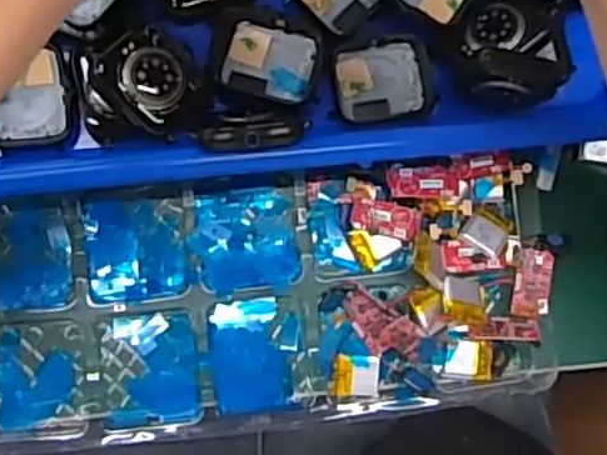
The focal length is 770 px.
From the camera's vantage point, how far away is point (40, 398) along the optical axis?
333 millimetres

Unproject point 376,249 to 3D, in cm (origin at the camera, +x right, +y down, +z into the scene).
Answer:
(3.2, 1.0, 34.4)

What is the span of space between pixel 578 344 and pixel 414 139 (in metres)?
0.135

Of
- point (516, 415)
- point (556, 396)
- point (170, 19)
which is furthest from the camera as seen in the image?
point (556, 396)

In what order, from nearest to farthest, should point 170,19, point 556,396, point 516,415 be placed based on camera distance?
1. point 170,19
2. point 516,415
3. point 556,396

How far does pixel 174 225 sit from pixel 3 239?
0.076 m

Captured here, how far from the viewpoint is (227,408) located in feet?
1.098

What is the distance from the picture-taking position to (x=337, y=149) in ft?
1.113

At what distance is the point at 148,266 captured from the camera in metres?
0.338

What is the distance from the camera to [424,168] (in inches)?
13.31

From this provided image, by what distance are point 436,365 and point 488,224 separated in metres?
0.067

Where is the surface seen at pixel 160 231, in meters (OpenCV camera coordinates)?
(-0.063, 0.002, 0.340)

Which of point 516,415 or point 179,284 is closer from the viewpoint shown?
point 179,284

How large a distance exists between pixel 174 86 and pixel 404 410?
173mm

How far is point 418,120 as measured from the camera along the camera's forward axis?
0.341 m

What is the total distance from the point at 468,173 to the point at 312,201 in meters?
0.070

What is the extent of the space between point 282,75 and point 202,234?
0.076 meters

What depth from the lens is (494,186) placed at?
1.150ft

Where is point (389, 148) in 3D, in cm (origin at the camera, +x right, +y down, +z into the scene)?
(3.8, -3.5, 34.1)

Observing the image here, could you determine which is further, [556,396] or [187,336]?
[556,396]

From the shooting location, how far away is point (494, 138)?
34.0 cm

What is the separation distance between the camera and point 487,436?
47.0 cm

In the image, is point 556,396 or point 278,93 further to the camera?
point 556,396
